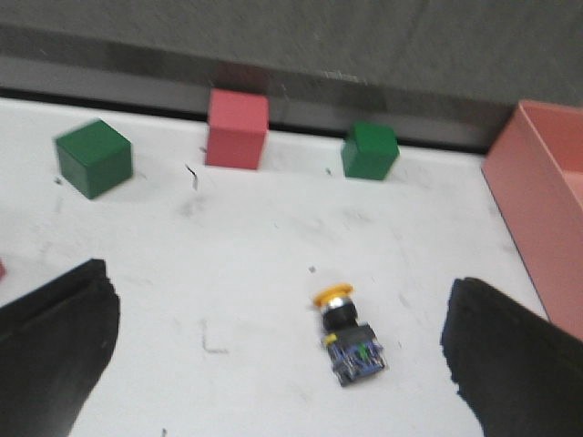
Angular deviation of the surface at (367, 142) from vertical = 86 degrees
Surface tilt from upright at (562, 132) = 2 degrees
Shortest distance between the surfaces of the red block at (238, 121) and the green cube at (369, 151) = 10 centimeters
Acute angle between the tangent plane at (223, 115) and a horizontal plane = 1 degree
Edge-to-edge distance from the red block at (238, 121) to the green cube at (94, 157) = 7 centimeters
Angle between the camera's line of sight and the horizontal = 50 degrees
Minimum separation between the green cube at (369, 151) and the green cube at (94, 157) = 23 centimeters
